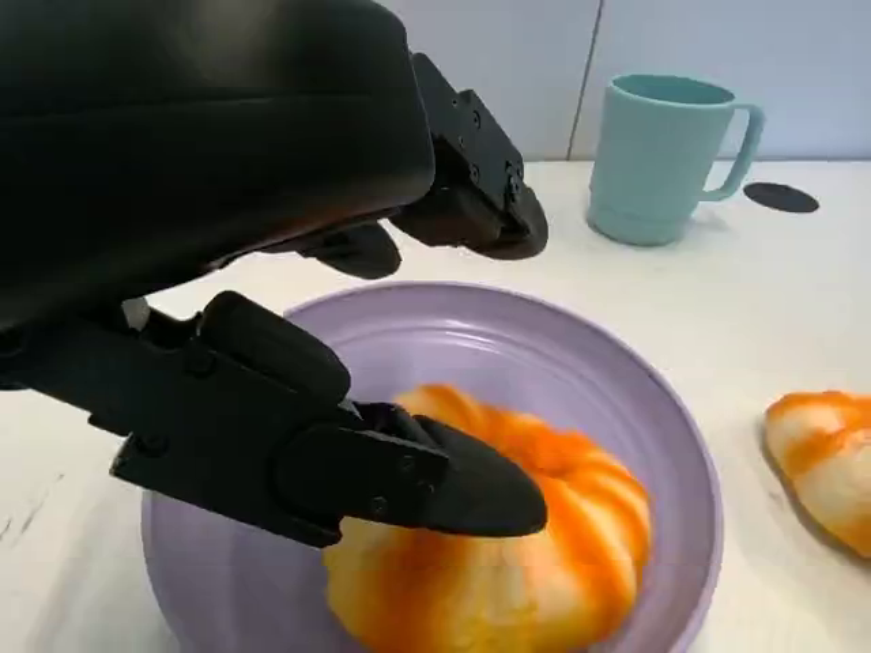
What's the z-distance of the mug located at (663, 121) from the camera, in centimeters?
about 29.9 cm
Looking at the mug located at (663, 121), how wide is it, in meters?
about 0.098 m
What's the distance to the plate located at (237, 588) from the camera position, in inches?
about 6.4 in
